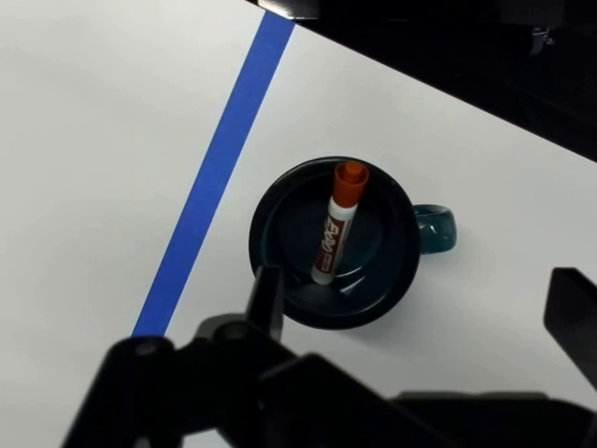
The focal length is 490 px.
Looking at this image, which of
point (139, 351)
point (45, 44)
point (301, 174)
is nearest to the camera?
point (139, 351)

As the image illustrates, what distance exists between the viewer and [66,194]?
0.388 m

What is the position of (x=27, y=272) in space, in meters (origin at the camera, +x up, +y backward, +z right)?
(-0.038, -0.398, -0.213)

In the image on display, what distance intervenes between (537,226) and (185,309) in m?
0.285

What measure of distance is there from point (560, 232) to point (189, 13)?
32.8cm

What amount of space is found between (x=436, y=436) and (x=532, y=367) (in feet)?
1.220

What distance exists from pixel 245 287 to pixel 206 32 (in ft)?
0.639

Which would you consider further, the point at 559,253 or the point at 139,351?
the point at 559,253

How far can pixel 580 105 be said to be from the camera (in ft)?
3.691

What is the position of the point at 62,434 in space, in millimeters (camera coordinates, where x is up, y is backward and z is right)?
(-174, -413, -194)

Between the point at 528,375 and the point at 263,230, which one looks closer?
the point at 263,230

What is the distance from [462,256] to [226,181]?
0.635 ft

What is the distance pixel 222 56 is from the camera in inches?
14.61

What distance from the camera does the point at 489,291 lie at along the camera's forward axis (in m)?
0.387

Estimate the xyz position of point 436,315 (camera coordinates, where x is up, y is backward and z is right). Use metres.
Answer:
(-0.074, -0.391, 0.111)

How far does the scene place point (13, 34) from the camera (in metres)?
0.375

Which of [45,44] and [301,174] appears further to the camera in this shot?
[45,44]

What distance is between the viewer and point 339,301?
340 mm

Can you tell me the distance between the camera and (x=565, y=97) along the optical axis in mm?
1122

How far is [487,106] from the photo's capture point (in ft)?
3.691

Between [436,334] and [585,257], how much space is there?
0.132 meters

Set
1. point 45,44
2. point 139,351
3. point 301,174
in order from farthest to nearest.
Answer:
point 45,44 → point 301,174 → point 139,351

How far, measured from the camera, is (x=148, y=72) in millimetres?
374
